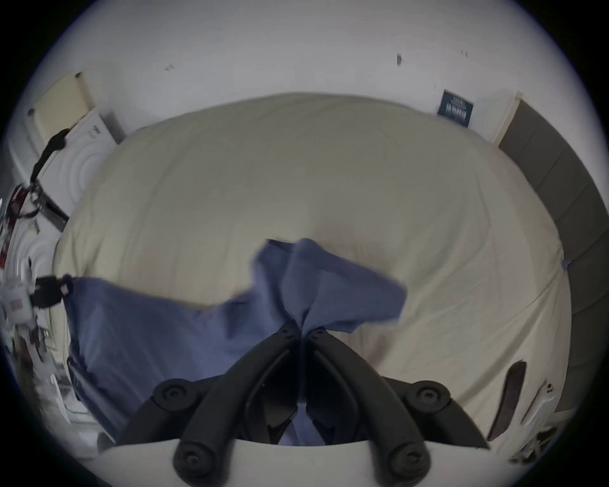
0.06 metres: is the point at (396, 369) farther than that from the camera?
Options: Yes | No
Yes

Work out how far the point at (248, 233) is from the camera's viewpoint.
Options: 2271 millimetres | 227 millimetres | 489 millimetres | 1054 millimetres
227 millimetres

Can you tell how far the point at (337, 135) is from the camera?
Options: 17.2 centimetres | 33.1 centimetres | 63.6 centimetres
33.1 centimetres

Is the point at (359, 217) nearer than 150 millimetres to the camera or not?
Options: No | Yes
No

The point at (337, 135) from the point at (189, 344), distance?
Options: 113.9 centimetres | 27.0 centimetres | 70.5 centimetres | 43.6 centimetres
43.6 centimetres

